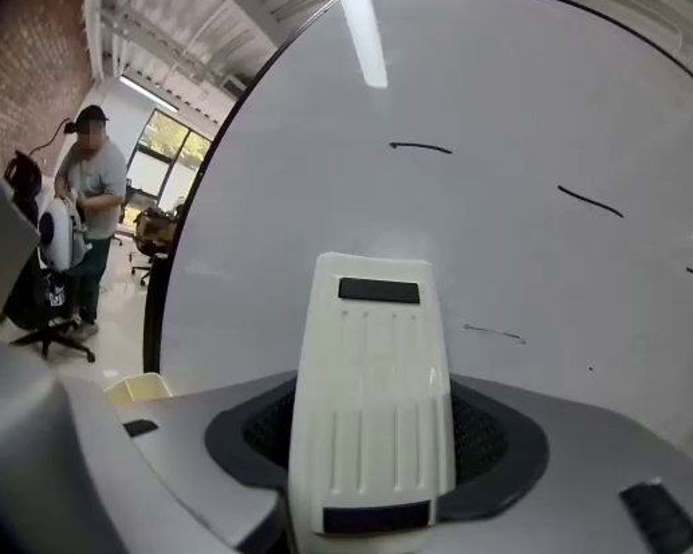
Q1. Of the point at (481, 337) and the dashes at (420, 145), is the latter farther from the camera? (yes/no)
A1. yes

Q2. how far is the dashes at (420, 145) from the eraser at (371, 401) in real life
Reply in plain English.
A2. Around 14 cm.

Q3. I need to know: is the point at (306, 397) over 20 cm from the camera? (yes/no)
A3. no

Q4. How far does the camera sit from the eraser at (371, 401)? Reply in plain English.
A4. Estimated at 7 cm.

Q5. Camera-to-point at (334, 235) range? Reply in plain English.
A5. I'd say 12 cm.

